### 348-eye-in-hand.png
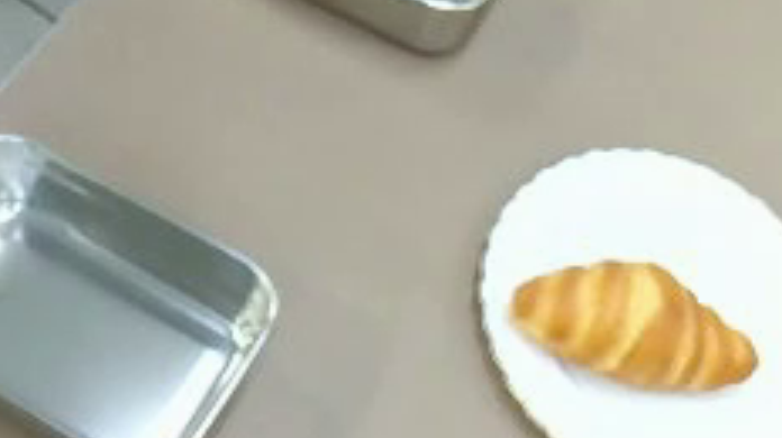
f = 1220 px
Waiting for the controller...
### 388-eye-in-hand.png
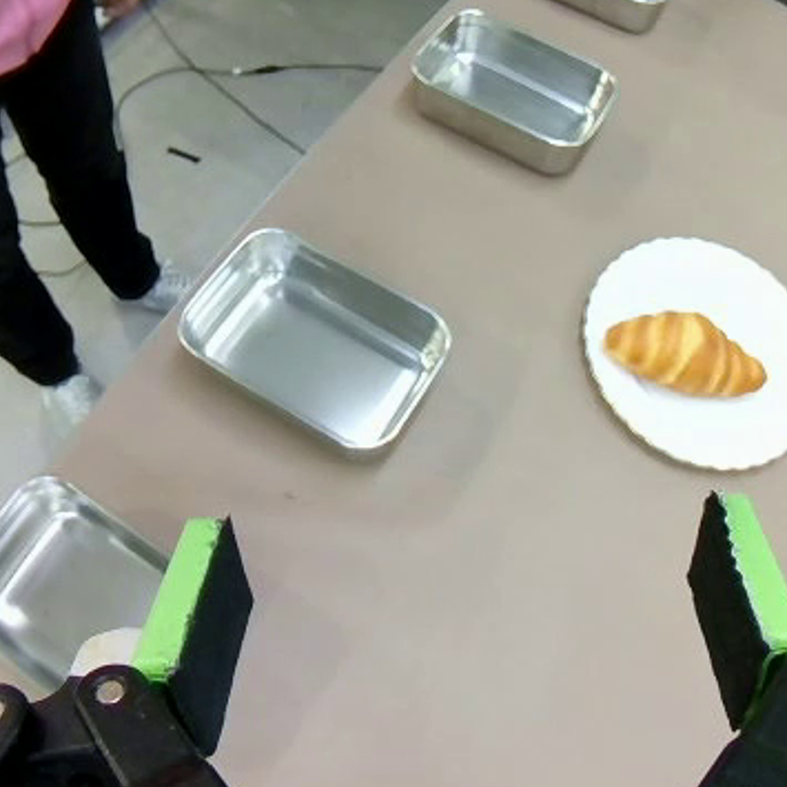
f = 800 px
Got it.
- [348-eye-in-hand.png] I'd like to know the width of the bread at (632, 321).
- 0.066 m
